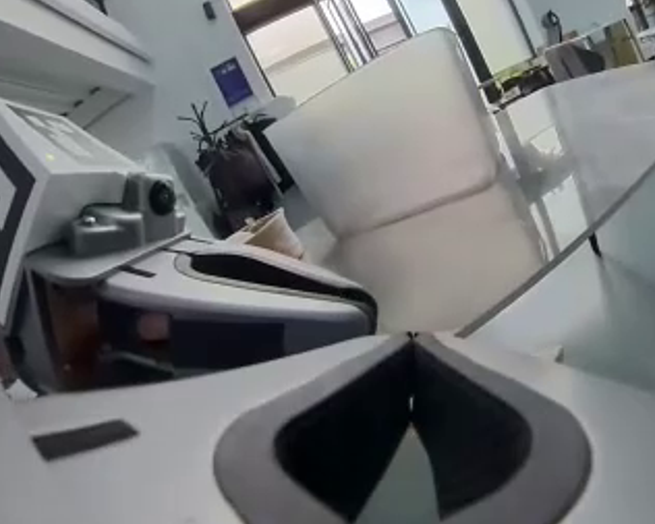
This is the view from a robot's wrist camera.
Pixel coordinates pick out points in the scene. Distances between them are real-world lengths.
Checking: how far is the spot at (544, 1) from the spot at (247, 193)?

4.536 meters.

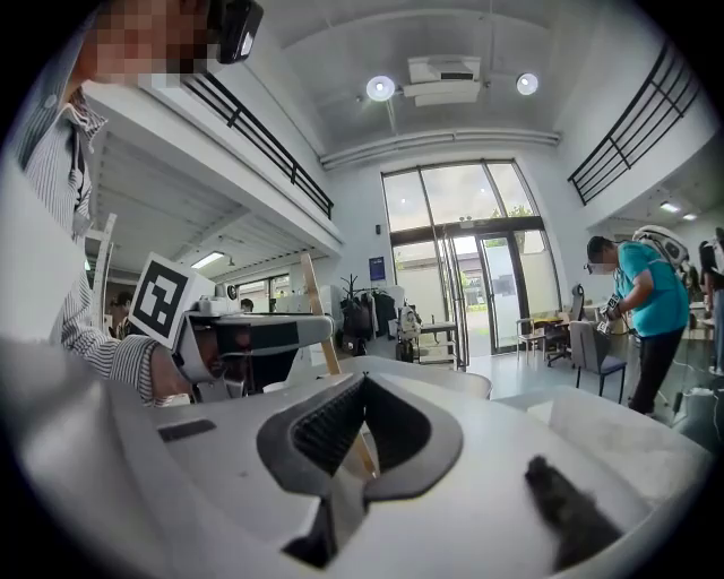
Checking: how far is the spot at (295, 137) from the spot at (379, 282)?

3.545 meters.

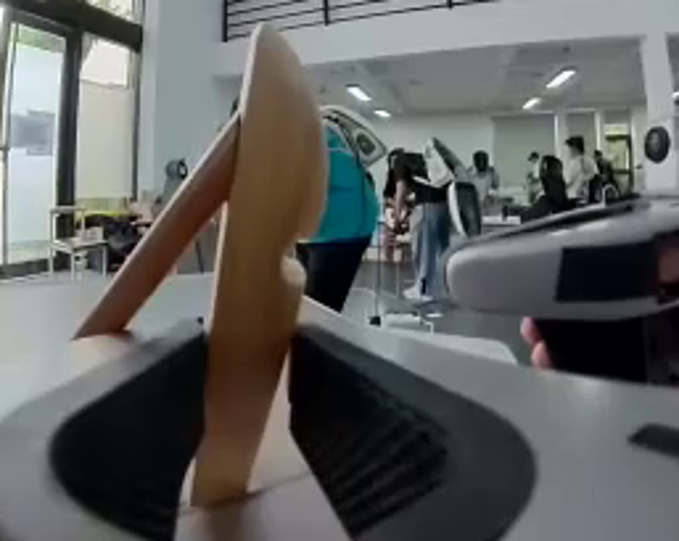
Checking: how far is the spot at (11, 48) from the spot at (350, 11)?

3.954 meters.

